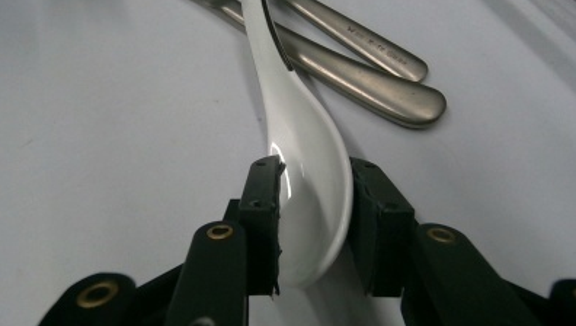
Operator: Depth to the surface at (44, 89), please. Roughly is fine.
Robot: 15 cm.
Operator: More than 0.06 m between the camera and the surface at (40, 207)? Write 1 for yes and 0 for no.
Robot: 1
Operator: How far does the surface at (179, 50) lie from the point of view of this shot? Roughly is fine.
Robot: 15 cm.
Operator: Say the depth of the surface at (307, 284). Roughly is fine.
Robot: 9 cm.
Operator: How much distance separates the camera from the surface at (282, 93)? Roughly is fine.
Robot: 10 cm.
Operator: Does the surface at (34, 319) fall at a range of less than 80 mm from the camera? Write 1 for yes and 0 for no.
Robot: 0
